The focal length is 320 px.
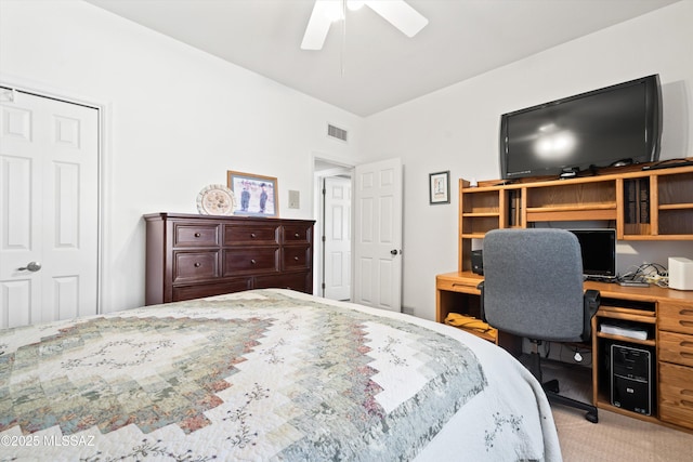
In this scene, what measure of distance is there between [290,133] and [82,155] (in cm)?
190

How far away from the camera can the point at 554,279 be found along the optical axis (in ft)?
5.99

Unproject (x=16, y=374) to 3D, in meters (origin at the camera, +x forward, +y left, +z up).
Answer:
(0.77, 0.79, -0.35)

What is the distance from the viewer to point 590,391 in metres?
2.30

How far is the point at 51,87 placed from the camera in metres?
2.15

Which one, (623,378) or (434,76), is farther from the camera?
(434,76)

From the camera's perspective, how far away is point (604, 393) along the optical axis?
7.02ft

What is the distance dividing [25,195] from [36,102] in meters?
0.63

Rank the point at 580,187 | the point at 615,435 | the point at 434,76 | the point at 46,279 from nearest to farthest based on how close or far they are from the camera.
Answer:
the point at 615,435 < the point at 46,279 < the point at 580,187 < the point at 434,76

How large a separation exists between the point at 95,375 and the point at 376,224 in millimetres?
3492

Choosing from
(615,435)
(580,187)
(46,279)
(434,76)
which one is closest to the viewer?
(615,435)

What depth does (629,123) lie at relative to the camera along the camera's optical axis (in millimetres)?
2277

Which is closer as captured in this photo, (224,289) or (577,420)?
(577,420)

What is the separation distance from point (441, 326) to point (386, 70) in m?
2.81

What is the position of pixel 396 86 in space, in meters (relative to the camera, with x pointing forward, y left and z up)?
(3.54, -0.56, 1.61)

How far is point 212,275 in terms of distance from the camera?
2.49m

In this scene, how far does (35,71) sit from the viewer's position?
210 centimetres

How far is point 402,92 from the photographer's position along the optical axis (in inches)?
146

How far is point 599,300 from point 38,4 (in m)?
4.00

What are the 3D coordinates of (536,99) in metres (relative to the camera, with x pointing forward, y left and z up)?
(2.93, -1.75, 1.22)

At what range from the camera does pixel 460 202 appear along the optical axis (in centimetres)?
312

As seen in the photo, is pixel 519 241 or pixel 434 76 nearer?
pixel 519 241

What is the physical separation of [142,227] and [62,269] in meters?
0.56
